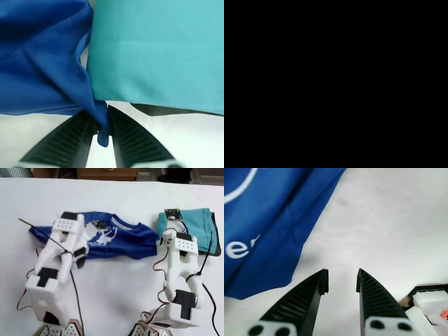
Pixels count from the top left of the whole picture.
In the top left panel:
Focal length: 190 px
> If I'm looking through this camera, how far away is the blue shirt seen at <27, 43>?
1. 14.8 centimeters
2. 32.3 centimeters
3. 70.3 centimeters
1
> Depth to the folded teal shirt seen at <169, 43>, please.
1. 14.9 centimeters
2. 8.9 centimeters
2
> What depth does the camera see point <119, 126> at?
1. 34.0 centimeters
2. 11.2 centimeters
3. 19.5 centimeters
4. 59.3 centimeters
2
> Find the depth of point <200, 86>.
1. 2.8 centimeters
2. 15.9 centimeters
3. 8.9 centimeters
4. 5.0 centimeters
3
